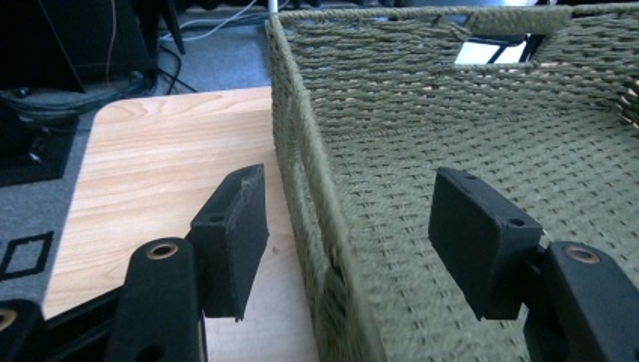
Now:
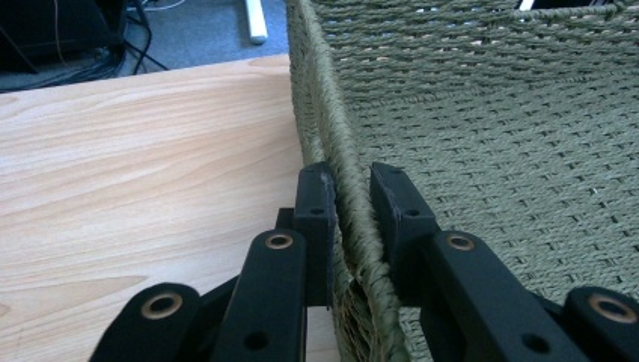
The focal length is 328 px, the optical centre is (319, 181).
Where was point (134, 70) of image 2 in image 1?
[167, 93]
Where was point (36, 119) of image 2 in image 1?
[245, 111]
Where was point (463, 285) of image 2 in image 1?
on the gripper
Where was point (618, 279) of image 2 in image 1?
out of view
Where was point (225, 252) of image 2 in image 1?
hidden
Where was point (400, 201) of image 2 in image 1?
on the gripper
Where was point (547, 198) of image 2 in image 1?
out of view
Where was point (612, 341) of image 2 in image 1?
on the gripper
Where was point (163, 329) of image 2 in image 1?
on the gripper
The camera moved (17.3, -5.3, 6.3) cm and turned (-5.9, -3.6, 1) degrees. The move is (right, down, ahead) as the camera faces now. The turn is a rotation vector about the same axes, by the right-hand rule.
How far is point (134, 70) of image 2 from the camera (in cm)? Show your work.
In image 1: (167, 93)
Lens distortion: small
Corrected for the turn = (167, 93) rotated by (5.9, 3.6, -1) degrees = (185, 61)
Parallax in x = 185 - 134 = 51 px
Pixels from centre = 185 - 319 = -134 px
Depth = (focal length · move right - pixels from centre · move ahead) / parallax = (328 · 17.3 - (-134) · 6.3) / 51 = (5674.4 - (-844.2)) / 51 = 6518.6 / 51 = 127.8 cm
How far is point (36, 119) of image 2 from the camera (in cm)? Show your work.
In image 1: (245, 111)
Lens distortion: small
Corrected for the turn = (245, 111) rotated by (5.9, 3.6, -1) degrees = (263, 77)
Parallax in x = 263 - 36 = 227 px
Pixels from centre = 263 - 319 = -56 px
Depth = (focal length · move right - pixels from centre · move ahead) / parallax = (328 · 17.3 - (-56) · 6.3) / 227 = (5674.4 - (-352.8)) / 227 = 6027.2 / 227 = 26.6 cm
